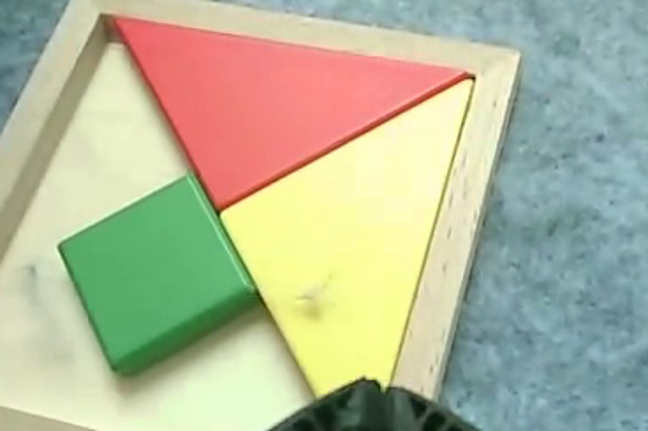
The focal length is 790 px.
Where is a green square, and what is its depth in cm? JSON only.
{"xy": [159, 275], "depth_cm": 17.4}
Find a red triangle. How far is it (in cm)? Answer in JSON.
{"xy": [257, 108], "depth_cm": 19.2}
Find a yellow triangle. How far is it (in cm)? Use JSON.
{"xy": [331, 240], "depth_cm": 17.6}
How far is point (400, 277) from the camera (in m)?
0.17
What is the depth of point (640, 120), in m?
0.19
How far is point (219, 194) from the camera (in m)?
0.18
